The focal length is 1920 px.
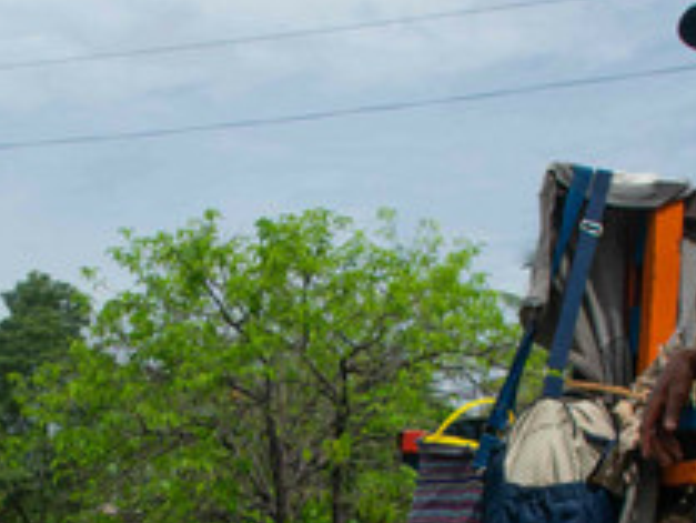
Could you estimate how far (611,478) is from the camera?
4085 mm

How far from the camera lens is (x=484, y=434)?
4104 millimetres

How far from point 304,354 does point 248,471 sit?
5.00ft

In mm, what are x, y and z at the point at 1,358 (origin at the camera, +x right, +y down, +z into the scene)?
(-10765, 2993, 58931)

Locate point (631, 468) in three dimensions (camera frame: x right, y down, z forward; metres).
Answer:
(0.59, 0.43, 4.04)

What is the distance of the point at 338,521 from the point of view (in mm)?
21594

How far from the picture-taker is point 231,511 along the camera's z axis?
21.9 meters

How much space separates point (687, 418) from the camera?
3.95 m

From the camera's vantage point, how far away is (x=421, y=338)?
2192 centimetres

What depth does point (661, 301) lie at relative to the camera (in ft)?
17.6

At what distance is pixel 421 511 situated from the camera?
410 centimetres

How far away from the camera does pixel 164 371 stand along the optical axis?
890 inches

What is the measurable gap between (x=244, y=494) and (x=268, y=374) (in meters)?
1.52

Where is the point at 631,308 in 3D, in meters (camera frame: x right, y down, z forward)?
(0.80, 0.13, 5.49)
